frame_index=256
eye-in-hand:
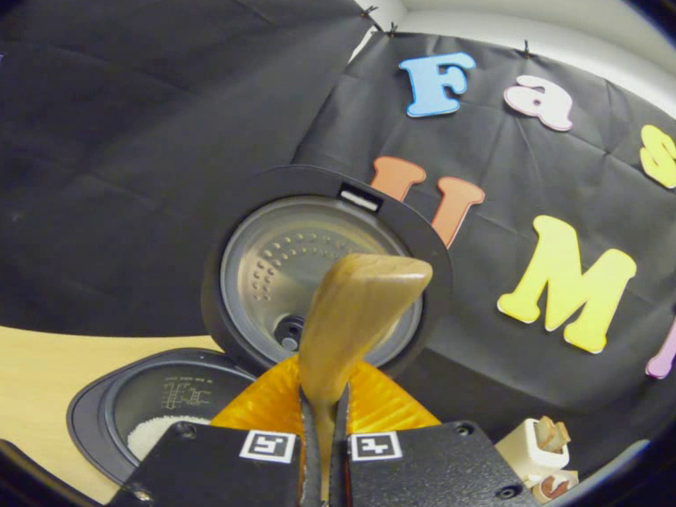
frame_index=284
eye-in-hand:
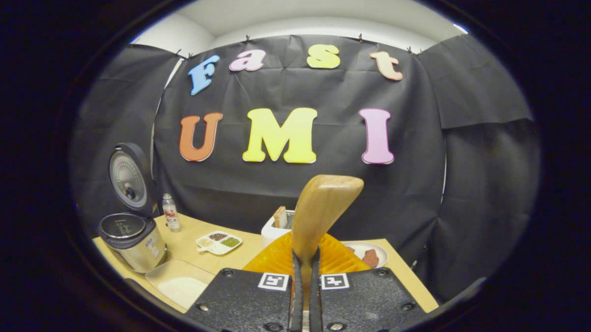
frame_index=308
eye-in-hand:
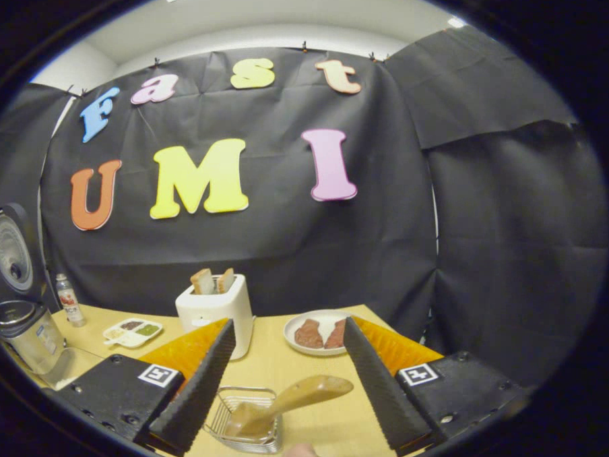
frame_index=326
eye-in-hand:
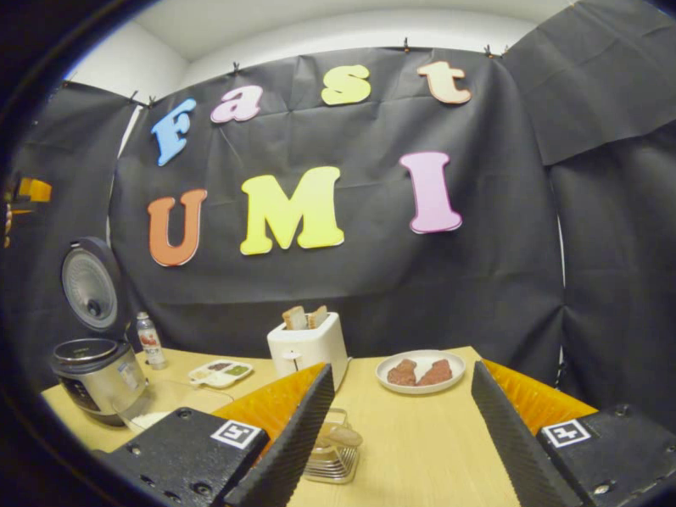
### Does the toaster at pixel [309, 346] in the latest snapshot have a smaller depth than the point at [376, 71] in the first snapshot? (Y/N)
Y.

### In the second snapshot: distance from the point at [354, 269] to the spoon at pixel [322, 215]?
About 4.4 centimeters.

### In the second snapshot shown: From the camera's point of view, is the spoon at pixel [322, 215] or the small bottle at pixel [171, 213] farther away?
The small bottle.

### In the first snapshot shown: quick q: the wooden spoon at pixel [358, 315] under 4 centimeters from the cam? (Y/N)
N.

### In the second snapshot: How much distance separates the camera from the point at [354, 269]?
About 6.8 centimeters.

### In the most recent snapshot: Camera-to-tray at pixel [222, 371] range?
About 62.6 centimeters.

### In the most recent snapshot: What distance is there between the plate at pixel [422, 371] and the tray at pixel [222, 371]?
About 51.7 centimeters.

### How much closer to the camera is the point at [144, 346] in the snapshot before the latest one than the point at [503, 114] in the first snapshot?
30.8 centimeters.

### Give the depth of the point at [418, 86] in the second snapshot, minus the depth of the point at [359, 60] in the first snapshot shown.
-18.2 centimeters.

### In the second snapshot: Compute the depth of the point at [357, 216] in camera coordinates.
About 68.9 centimeters.

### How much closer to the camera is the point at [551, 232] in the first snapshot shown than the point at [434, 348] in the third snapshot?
18.2 centimeters.

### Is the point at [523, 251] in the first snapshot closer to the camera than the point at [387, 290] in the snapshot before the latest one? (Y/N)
Y.

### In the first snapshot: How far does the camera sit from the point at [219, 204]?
About 72.7 centimeters.

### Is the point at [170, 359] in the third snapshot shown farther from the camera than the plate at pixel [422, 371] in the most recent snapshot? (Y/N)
N.

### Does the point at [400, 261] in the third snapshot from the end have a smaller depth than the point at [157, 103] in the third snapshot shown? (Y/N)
Y.

